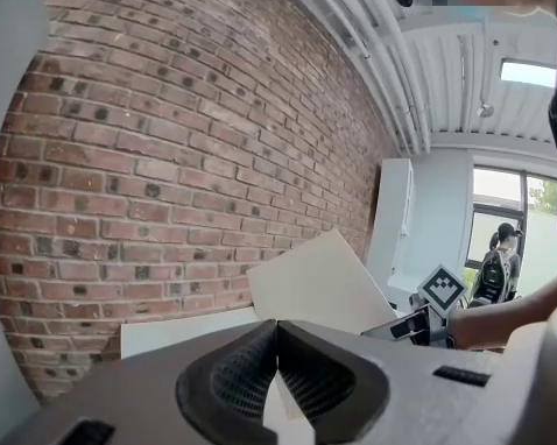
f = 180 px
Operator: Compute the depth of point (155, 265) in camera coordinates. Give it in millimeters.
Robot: The depth is 439 millimeters.
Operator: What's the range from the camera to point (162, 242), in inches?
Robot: Depth: 17.7 inches.
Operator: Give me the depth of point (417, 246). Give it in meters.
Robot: 2.089 meters, roughly.
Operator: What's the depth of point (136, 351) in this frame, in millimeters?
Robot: Point (136, 351) sits about 305 millimeters away.
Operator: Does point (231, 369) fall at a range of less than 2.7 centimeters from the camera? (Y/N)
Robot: N
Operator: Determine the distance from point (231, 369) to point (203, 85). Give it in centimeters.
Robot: I get 68.4 centimeters.
